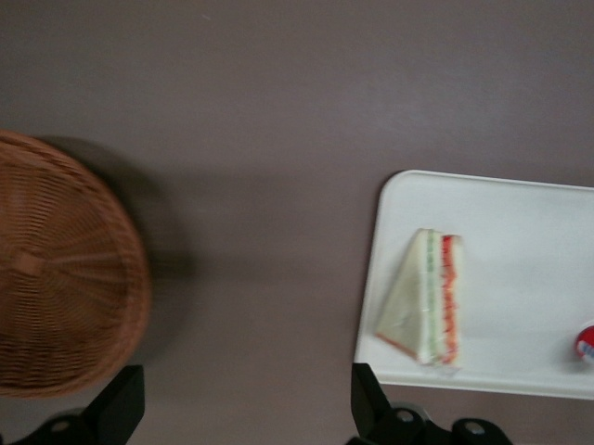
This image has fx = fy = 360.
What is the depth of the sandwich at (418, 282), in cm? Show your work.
True size ≈ 14.4 cm
Edge pixels: (416, 360), (421, 229)
Size in the image = sqrt((421 - 416)^2 + (360 - 229)^2) = 131 px
Depth = focal length * true size / size in the image = 360 * 14.4 / 131 = 39.6 cm
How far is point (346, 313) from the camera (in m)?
0.434
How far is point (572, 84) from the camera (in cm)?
37.6
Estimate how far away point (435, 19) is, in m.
0.362
